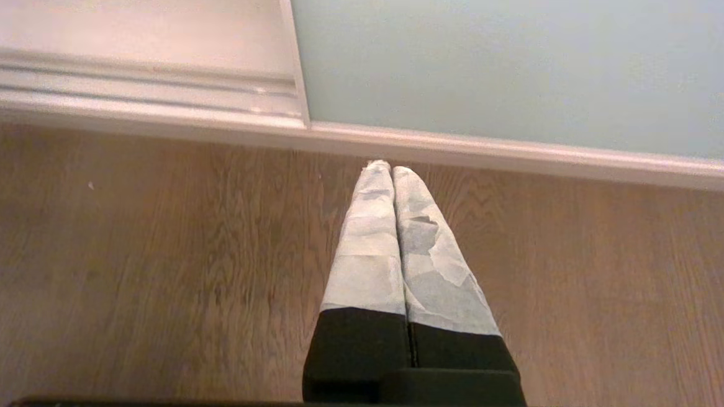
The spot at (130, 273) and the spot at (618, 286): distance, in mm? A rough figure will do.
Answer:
868 millimetres
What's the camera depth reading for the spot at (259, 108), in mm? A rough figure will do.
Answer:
707 millimetres
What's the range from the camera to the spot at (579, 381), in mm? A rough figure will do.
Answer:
676 millimetres
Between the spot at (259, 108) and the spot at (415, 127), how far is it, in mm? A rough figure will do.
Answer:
278 millimetres
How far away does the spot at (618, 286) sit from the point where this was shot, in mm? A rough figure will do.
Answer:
726 millimetres
